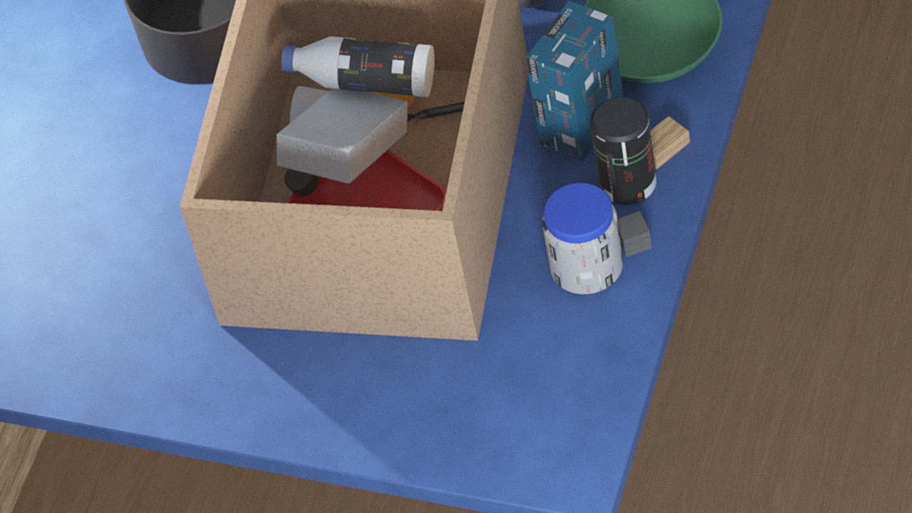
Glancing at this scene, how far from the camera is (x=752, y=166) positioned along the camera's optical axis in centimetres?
426.6

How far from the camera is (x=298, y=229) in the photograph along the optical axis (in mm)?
3062

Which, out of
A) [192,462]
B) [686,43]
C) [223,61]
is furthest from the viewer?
[192,462]

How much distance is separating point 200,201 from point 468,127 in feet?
0.985

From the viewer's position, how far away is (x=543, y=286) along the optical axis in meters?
3.214

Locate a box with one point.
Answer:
[342,134]

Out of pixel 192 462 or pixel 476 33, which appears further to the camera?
pixel 192 462

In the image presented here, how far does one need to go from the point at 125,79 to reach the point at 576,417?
767 mm

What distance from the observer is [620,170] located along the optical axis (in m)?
3.214

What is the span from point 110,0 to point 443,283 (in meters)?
0.720

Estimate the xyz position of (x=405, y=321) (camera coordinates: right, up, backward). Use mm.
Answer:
(-56, -73, -3173)

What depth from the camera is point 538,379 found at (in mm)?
3139

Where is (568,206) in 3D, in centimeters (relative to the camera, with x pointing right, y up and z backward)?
(12.5, 5.5, -314.0)

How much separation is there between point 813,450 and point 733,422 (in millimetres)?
121

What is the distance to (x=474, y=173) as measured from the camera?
3.114m

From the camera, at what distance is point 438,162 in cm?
333.7

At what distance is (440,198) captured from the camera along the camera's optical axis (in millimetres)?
3271

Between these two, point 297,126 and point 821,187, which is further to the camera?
point 821,187

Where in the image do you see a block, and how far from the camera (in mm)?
[633,234], 3203 mm
